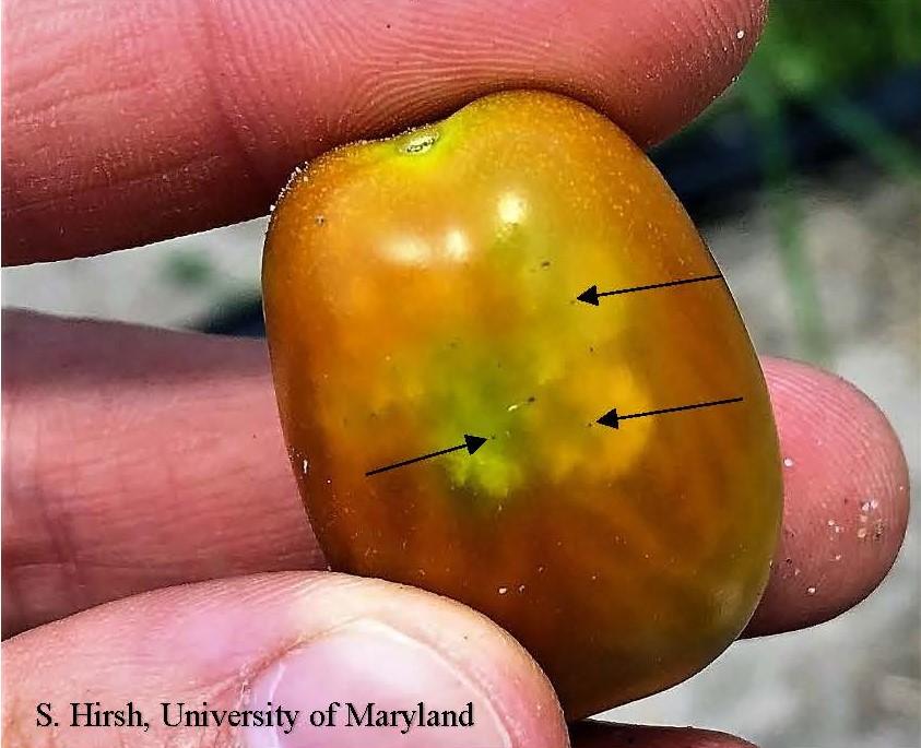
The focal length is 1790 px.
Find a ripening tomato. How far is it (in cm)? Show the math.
Pixel: (534, 380)
Edges: (368, 144), (696, 668)
Apparent span = √((696 − 368)² + (668 − 144)²) = 618 px
Actual span ≈ 3.8 cm
Distance from the camera = focal length × actual span / apparent span = 1790 × 3.8 / 618 = 11.0 cm
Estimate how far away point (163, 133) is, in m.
0.136
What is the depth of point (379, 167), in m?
0.112
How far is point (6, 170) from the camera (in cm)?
13.5
